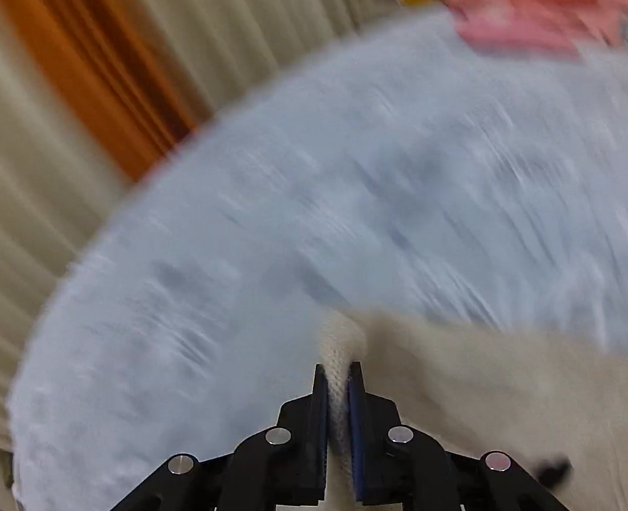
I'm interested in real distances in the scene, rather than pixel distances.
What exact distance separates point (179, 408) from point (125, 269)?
22.9cm

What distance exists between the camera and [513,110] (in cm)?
28.3

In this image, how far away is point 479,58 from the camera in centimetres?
41.1

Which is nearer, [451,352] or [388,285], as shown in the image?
[451,352]

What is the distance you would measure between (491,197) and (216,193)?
0.296 meters

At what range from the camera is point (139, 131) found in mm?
887

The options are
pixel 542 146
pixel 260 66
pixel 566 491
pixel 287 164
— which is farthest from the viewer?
pixel 260 66

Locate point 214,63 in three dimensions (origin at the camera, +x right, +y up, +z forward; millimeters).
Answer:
(-389, 747, 1003)

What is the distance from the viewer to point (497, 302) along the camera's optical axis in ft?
0.538

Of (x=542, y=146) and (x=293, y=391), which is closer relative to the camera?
(x=293, y=391)

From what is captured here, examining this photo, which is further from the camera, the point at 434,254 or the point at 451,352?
the point at 434,254

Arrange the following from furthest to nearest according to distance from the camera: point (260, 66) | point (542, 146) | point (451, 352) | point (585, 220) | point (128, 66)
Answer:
point (260, 66), point (128, 66), point (542, 146), point (585, 220), point (451, 352)

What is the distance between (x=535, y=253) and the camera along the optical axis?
17.3 cm

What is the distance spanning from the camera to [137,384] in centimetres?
22.6

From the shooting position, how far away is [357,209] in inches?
10.07

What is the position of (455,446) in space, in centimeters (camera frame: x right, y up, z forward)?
(6.7, -9.0, 11.9)

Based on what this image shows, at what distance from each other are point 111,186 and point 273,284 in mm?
990

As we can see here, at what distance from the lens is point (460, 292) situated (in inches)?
6.99

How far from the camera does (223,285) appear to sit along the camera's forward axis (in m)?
0.257

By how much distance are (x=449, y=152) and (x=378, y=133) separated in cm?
8.7

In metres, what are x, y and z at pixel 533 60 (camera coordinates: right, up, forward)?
(0.366, 0.362, 0.371)

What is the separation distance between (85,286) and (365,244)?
418 mm

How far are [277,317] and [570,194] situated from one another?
25.2cm
